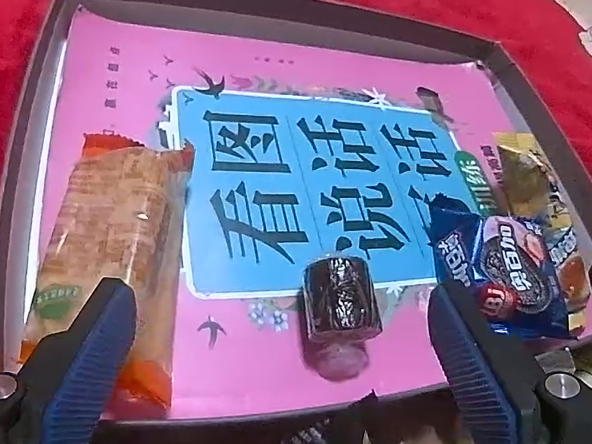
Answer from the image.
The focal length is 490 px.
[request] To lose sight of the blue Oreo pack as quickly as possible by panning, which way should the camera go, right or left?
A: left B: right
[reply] A: left
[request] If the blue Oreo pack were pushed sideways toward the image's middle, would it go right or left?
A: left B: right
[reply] A: left
